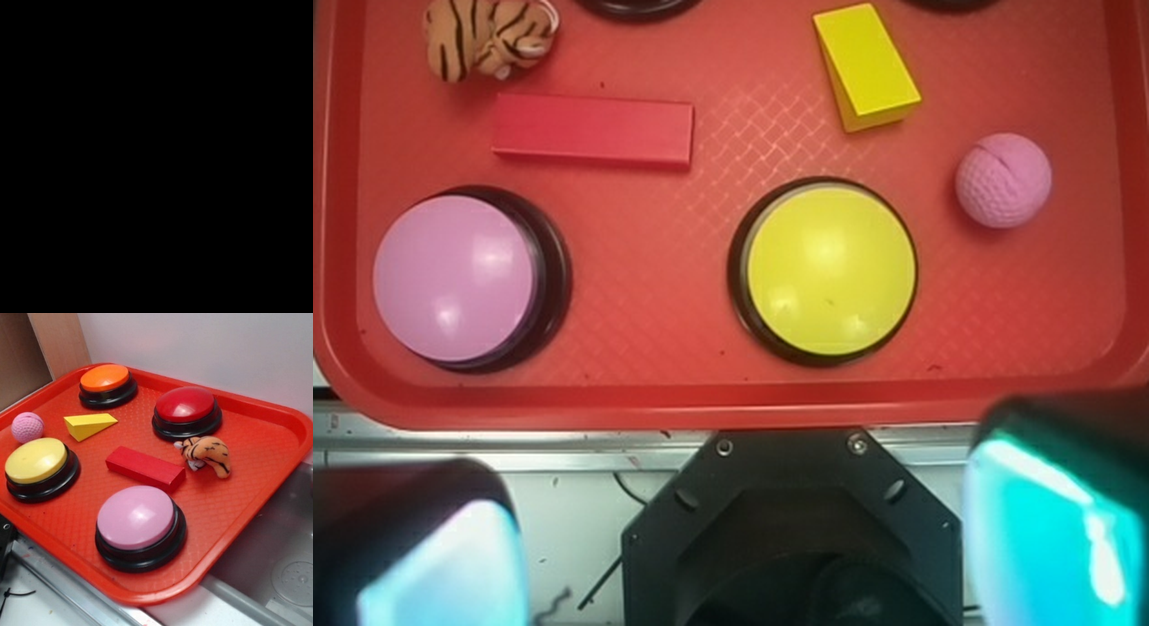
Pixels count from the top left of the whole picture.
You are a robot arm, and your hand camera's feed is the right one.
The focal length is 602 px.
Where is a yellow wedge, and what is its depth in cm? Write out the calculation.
Pixel: (862, 64)
Edges: (830, 75), (899, 55)
Size in the image = √((899 - 830)² + (75 - 55)²) = 72 px
Actual size ≈ 3.3 cm
Depth = focal length · actual size / size in the image = 602 · 3.3 / 72 = 27.6 cm
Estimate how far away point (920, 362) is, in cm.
28.9
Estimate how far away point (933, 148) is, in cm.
29.3
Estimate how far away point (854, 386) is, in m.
0.285
